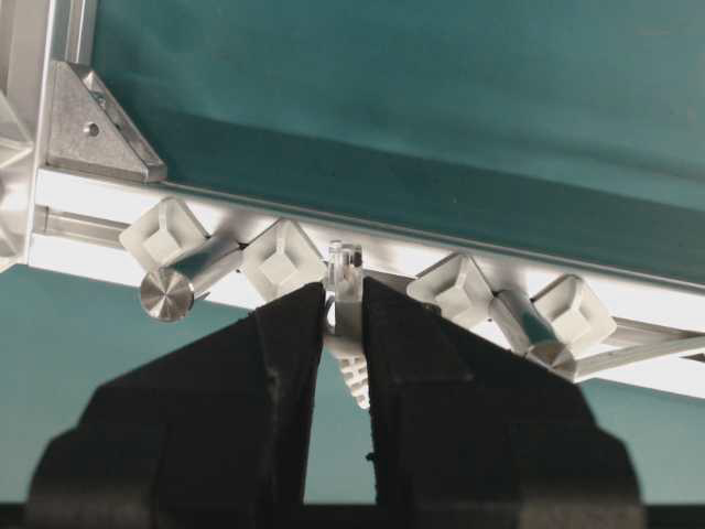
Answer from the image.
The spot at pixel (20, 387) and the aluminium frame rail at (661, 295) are 8.2 in apart.
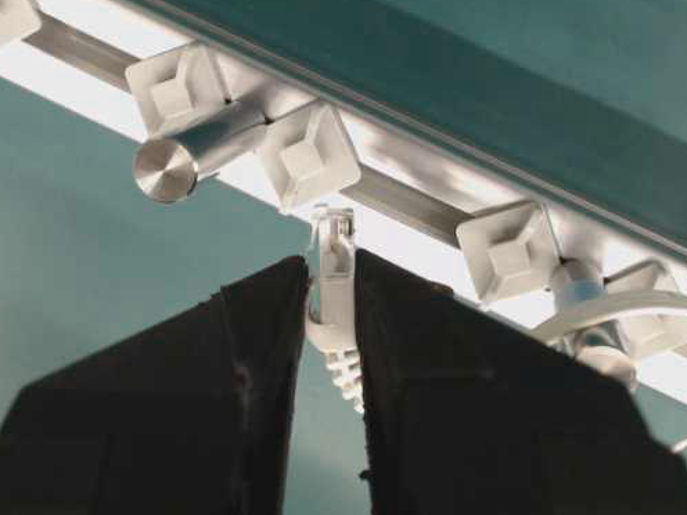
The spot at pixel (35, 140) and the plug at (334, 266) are 5.0 in apart.
